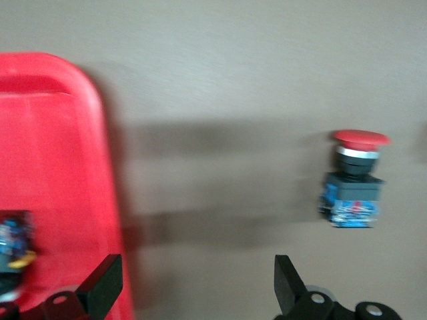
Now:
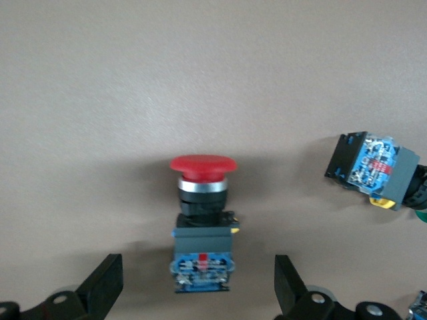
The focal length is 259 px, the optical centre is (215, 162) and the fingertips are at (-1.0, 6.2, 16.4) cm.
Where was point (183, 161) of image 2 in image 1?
[348, 133]
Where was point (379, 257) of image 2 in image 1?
out of view
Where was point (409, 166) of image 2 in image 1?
out of view
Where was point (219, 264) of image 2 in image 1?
[367, 209]
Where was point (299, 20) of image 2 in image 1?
out of view
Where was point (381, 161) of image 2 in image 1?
out of view
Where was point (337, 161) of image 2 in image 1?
out of view
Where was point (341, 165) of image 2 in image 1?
out of view
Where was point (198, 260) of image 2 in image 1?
[353, 205]
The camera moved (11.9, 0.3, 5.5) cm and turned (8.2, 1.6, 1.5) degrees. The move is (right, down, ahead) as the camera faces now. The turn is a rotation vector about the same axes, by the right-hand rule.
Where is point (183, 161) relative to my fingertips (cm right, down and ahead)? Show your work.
Match in image 1: (348, 133)
Lens distortion: small
Corrected for the turn = (348, 133) rotated by (-8.2, -1.6, -1.5) degrees = (338, 167)
Disparity in x = 338 - 183 = 155 px
Pixels from centre = 338 - 215 = 123 px
Depth = (focal length × move right - pixels from centre × move ahead) / disparity = (259 × 11.9 - 123 × 5.5) / 155 = (3082.1 - 676.5) / 155 = 2405.6 / 155 = 15.5 cm
Right of the camera = (x - centre x) × depth / focal length = (183 - 215) × 15.5 / 259 = -1.9 cm
Down from the camera = (y - centre y) × depth / focal length = (161 - 162) × 15.5 / 259 = -0.1 cm
Offset = (right, down, depth) - fingertips = (-1.9, -0.1, 15.5) - (-1.0, 6.2, 16.4) = (-0.9, -6.3, -0.9) cm
Would closing now pinch that exact spot? no
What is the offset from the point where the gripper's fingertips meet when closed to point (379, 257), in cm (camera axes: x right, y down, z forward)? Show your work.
Match in image 1: out of view, so can't triangulate
Depth ≈ 18.9 cm
Right of the camera = (x - centre x) × depth / focal length = (379 - 215) × 18.9 / 259 = 12.0 cm
Down from the camera = (y - centre y) × depth / focal length = (257 - 162) × 18.9 / 259 = 6.9 cm
Offset = (right, down, depth) - fingertips = (12.0, 6.9, 18.9) - (-1.0, 6.2, 16.4) = (13.0, 0.7, 2.5) cm
Would closing now pinch that exact spot? no
